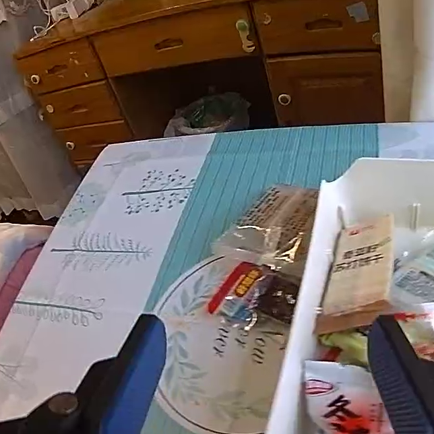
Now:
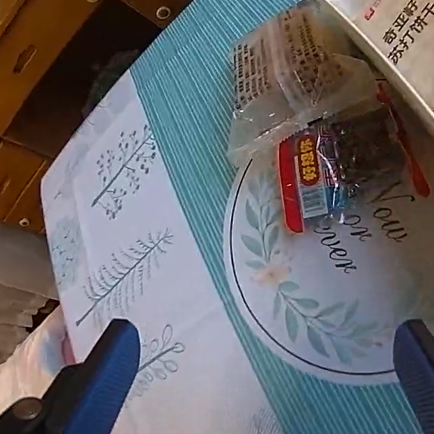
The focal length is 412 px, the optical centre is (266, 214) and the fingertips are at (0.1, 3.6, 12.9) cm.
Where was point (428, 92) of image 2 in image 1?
[329, 301]
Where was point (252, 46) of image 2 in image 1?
[278, 195]
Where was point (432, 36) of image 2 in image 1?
[363, 273]
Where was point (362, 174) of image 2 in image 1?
[267, 313]
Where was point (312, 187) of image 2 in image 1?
[236, 297]
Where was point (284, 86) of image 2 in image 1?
[267, 235]
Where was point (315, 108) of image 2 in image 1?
[272, 259]
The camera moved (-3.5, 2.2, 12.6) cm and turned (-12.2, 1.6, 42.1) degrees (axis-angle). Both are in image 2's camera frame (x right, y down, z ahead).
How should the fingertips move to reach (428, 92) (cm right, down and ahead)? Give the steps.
Same point in image 1: (329, 301)
Lens distortion: too large to triangulate
Depth ≈ 20.9 cm
Right of the camera ≈ 9.0 cm
Down from the camera ≈ -6.8 cm
From the fingertips = (right, down, depth) - fingertips = (9.0, -6.8, 20.9) - (0.1, 3.6, 12.9) = (8.9, -10.4, 8.0) cm
Between the fingers? no
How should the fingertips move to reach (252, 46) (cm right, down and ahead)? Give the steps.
Same point in image 1: (278, 195)
Lens distortion: too large to triangulate
Depth ≈ 27.3 cm
Right of the camera ≈ -1.0 cm
Down from the camera ≈ -11.8 cm
From the fingertips = (right, down, depth) - fingertips = (-1.0, -11.8, 27.3) - (0.1, 3.6, 12.9) = (-1.1, -15.4, 14.4) cm
Between the fingers? no
